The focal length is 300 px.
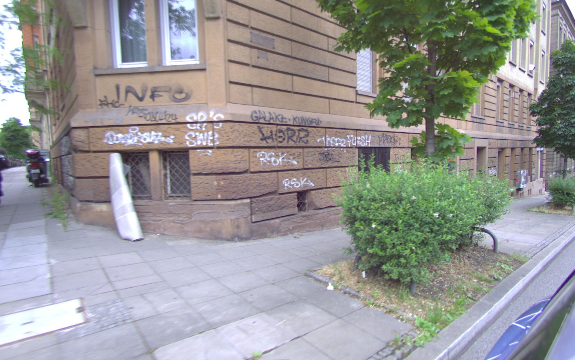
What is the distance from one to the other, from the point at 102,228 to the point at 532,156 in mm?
25140

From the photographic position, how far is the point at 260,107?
5.56 m

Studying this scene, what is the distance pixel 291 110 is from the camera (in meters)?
6.11

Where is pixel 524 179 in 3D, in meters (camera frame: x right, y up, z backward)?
(14.01, -0.16, -17.29)

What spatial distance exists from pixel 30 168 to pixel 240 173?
10.3 meters

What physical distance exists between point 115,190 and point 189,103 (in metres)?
1.94

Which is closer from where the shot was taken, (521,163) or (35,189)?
(35,189)

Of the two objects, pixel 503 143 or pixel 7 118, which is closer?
pixel 7 118

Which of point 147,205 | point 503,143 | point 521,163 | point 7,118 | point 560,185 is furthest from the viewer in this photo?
point 521,163

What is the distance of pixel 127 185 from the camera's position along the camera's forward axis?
5604mm

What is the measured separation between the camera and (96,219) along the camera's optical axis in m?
5.46

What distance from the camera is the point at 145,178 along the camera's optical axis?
5.77m

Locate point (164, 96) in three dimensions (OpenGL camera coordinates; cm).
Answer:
(-214, 138, -535)

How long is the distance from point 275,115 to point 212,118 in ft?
3.93

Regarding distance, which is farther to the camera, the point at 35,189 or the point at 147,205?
the point at 35,189

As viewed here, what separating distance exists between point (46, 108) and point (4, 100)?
2.23ft

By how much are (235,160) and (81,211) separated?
301 cm

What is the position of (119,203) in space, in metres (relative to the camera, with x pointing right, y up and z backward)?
(-2.80, -0.45, -5.08)

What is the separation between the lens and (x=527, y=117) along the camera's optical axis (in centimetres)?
1891

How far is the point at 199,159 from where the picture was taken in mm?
5250

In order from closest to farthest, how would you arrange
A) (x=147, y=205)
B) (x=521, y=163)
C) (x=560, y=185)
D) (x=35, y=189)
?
(x=147, y=205)
(x=35, y=189)
(x=560, y=185)
(x=521, y=163)

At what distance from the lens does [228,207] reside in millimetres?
5219

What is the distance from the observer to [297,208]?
6.53m
